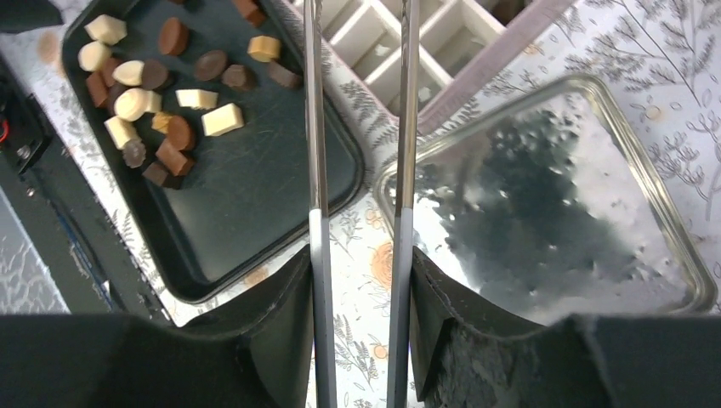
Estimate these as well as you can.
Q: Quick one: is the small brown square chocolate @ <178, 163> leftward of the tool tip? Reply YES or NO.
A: YES.
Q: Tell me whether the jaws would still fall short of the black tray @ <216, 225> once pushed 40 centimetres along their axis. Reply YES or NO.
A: NO.
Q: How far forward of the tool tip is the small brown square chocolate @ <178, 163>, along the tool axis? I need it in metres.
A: 0.188 metres from the fingertips.
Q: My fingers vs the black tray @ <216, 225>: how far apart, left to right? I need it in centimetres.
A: It's 14.9 centimetres to the left.
